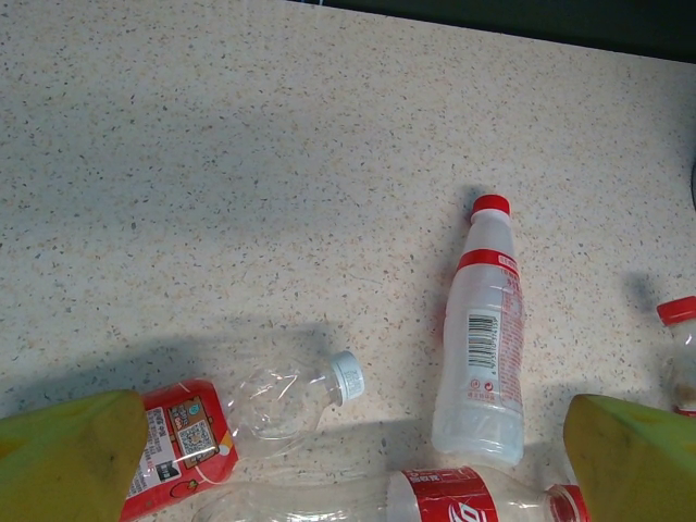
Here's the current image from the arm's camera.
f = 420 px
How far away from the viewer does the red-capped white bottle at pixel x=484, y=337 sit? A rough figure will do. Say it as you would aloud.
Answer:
twenty-seven centimetres
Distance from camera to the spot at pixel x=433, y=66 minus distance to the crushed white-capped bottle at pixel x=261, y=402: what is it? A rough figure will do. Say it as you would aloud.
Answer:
fourteen centimetres
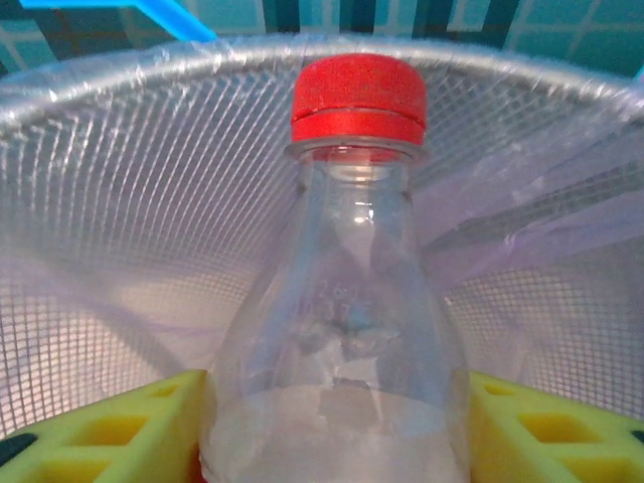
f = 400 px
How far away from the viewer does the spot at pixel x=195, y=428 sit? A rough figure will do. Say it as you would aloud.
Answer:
eight centimetres
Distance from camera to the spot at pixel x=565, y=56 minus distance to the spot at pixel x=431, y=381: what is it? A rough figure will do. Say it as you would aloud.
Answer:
seventeen centimetres
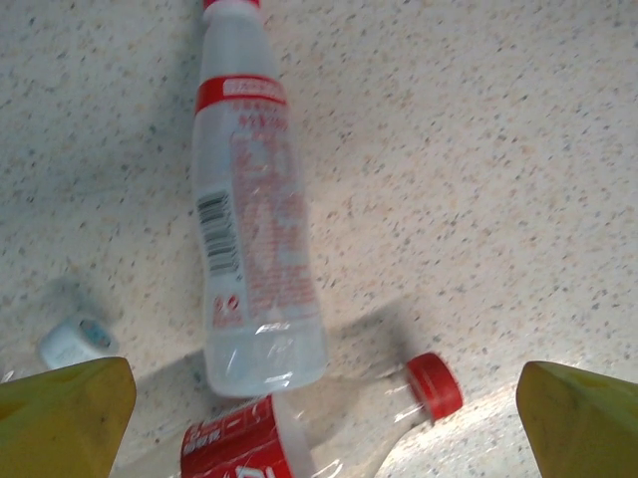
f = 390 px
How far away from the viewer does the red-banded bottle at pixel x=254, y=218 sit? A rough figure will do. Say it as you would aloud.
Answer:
sixteen centimetres
